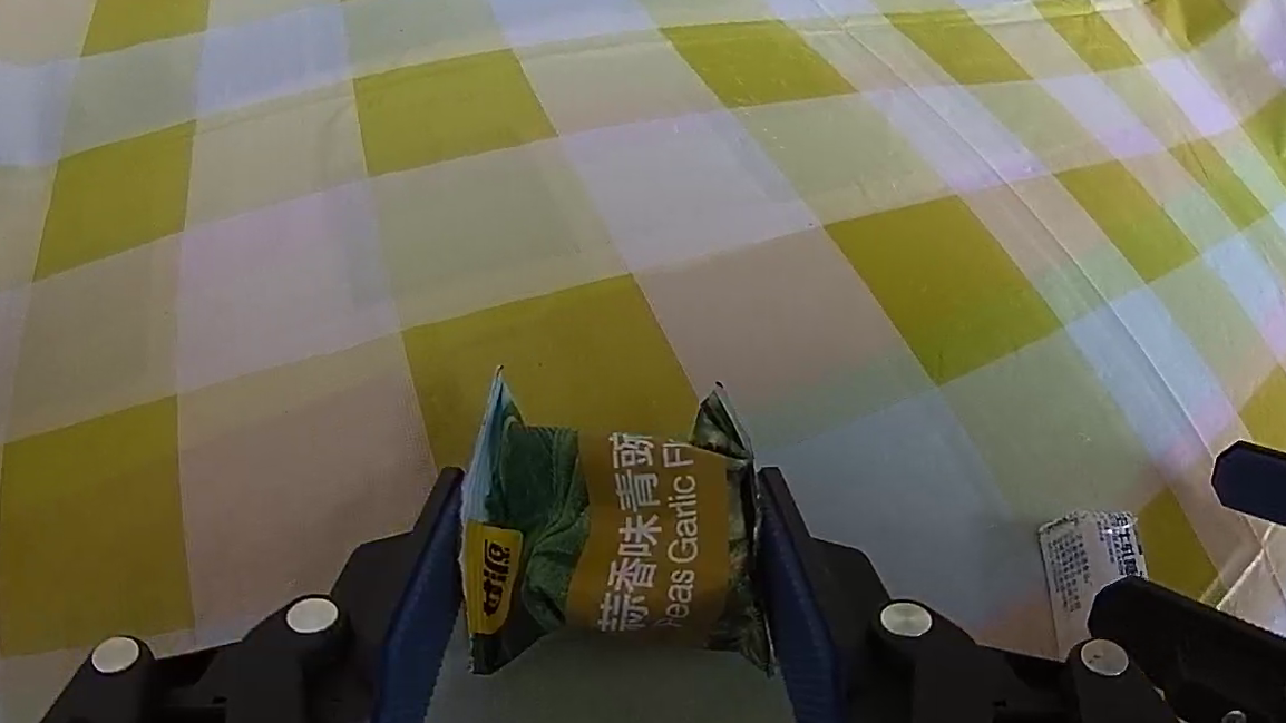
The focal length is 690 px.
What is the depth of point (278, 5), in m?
0.231
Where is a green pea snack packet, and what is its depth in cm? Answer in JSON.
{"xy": [614, 539], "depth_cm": 10.3}
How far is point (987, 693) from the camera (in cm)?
6.1
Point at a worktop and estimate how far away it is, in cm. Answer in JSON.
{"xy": [497, 78], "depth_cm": 21.4}
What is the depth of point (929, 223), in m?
0.188
